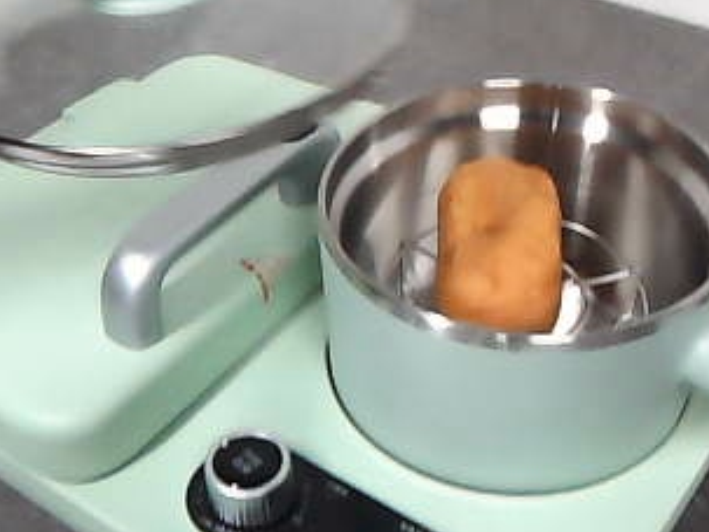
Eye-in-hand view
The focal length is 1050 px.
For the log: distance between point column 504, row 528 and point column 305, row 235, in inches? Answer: ~6.3 inches
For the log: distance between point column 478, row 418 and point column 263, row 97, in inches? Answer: ~9.4 inches
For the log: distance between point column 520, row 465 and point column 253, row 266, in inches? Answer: ~5.7 inches
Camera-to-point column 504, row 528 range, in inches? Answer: ~15.3 inches
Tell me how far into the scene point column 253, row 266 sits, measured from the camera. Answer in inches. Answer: ~17.8 inches
